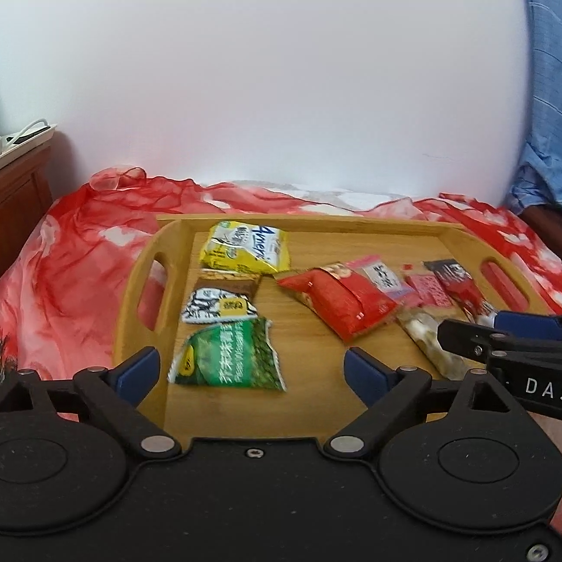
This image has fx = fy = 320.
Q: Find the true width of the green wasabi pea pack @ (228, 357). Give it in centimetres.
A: 6
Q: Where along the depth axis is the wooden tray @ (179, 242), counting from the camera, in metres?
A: 0.31
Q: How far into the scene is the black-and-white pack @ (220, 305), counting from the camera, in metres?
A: 0.23
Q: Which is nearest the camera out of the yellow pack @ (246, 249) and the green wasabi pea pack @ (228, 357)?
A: green wasabi pea pack
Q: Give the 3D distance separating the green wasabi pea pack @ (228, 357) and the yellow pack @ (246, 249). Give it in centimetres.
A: 11
